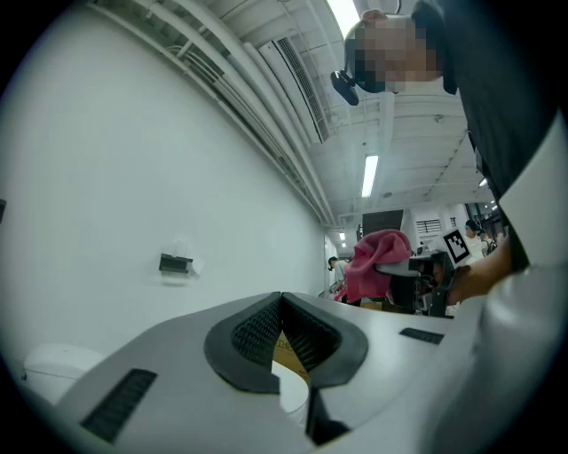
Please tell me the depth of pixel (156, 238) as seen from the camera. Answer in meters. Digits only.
0.6

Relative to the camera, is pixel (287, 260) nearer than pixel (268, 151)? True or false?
False.

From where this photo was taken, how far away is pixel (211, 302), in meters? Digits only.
0.8

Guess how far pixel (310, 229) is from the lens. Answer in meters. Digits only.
2.8

